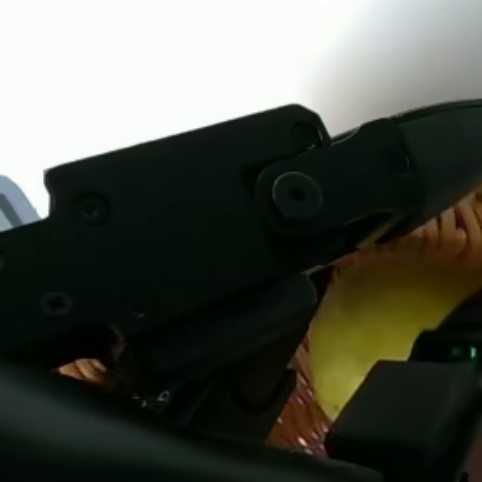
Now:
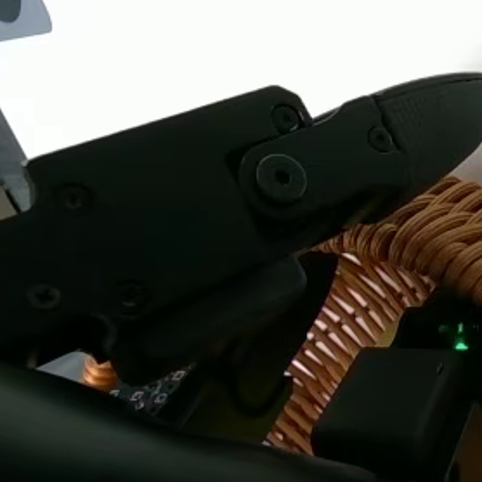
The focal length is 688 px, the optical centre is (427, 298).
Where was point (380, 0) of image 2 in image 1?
out of view
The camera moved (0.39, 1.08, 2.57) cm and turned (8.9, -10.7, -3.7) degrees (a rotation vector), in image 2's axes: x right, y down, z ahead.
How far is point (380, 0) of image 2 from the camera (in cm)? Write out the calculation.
Match in image 1: out of view, so can't triangulate
Depth: about 20.0 cm
